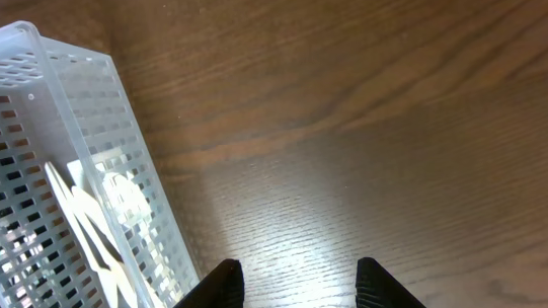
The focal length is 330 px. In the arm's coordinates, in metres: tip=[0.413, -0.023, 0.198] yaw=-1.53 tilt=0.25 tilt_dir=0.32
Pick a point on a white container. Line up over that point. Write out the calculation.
White container: at (77, 109)
Going straight down, the gripper lands at: (310, 158)
Gap right in the picture ≈ -0.156 m
Gap up in the picture ≈ 0.044 m
Picture right, in the arm's axes = (cos(yaw), sin(yaw)) = (cos(-1.53), sin(-1.53)) = (0.041, -0.999)
Picture up, in the arm's axes = (-sin(yaw), cos(yaw)) = (0.999, 0.041)
Move = gap right · picture right + gap up · picture up = -0.156 · (0.041, -0.999) + 0.044 · (0.999, 0.041) = (0.038, 0.158) m
New position = tip + move = (0.413, -0.023) + (0.038, 0.158) = (0.451, 0.135) m
Length of the move = √(0.038² + 0.158²) = 0.163 m
Already lined up (within 0.02 m)? 0.163 ≥ 0.02, so no
